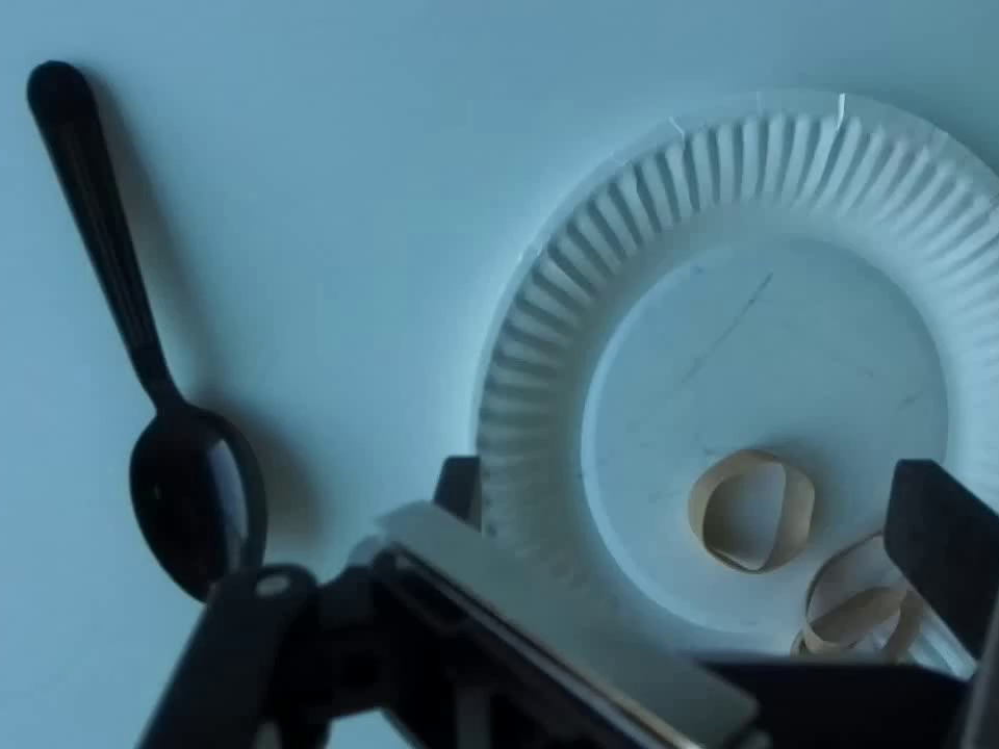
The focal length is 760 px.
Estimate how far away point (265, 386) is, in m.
0.230
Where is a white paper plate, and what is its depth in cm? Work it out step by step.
Location: (783, 298)
Edges: (632, 148), (849, 542)
Apparent size = sqrt((849 - 632)**2 + (542 - 148)**2) = 450 px
Real size ~ 16.1 cm
Distance from the camera = focal length * real size / apparent size = 760 * 16.1 / 450 = 27.2 cm
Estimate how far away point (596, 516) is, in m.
0.258
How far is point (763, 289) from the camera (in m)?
0.263
